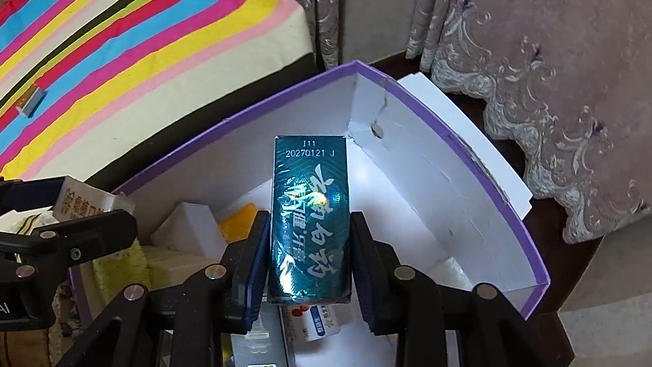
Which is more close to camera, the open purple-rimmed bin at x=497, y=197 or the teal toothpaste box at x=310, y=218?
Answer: Of the open purple-rimmed bin at x=497, y=197 and the teal toothpaste box at x=310, y=218, the camera is closer to the teal toothpaste box.
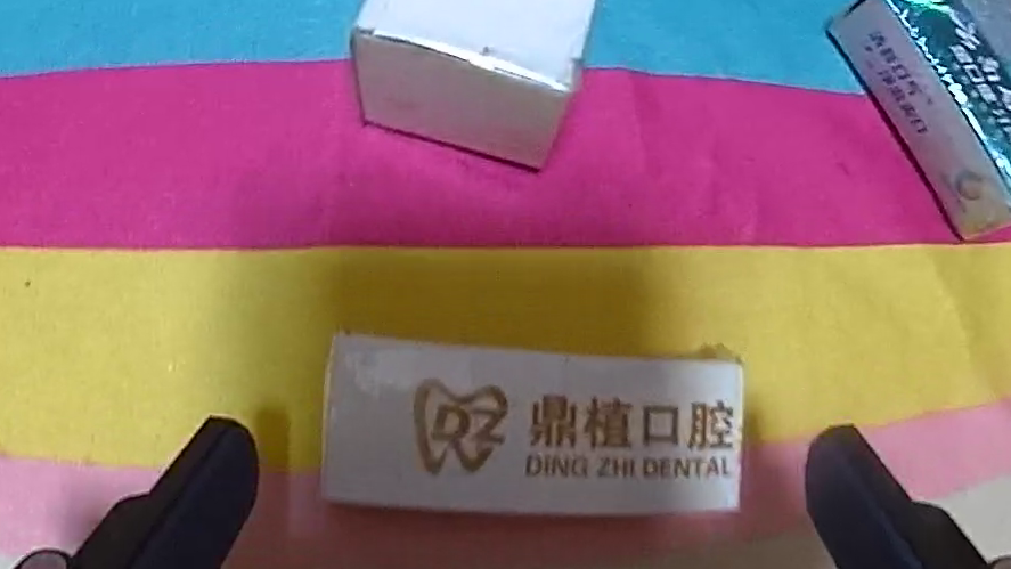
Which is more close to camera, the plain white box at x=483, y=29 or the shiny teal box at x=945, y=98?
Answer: Of the plain white box at x=483, y=29 and the shiny teal box at x=945, y=98, the camera is closer to the plain white box.
